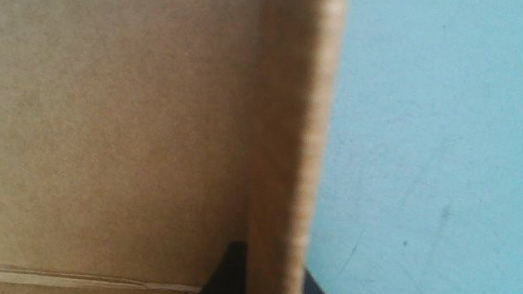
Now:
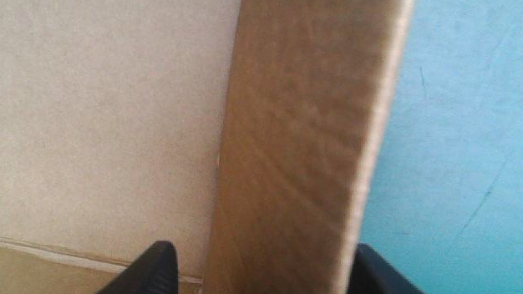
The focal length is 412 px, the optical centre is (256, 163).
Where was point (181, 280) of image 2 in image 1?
out of view
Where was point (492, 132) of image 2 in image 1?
[351, 214]
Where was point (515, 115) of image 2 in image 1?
[362, 206]
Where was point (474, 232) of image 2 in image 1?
[345, 273]
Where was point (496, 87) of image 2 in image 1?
[352, 190]
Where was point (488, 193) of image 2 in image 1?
[352, 249]
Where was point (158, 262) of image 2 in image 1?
on the gripper
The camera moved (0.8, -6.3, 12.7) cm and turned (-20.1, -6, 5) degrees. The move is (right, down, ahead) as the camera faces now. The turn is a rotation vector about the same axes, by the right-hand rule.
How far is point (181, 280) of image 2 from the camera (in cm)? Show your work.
In image 1: out of view, so can't triangulate
Estimated depth ≈ 18.8 cm
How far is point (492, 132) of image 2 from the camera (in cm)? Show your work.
In image 1: (351, 214)
Lens distortion: small
Without the rotation = (351, 214) rotated by (20.1, 6, -5) degrees = (399, 56)
Shift in x = 399 - 492 = -93 px
Pixels from centre = 399 - 256 = 143 px
Depth = (focal length * move right - pixels from centre * move ahead) / shift = (412 * 0.8 - 143 * 12.7) / (-93) = (329.6 - 1816.1) / (-93) = -1486.5 / (-93) = 16.0 cm
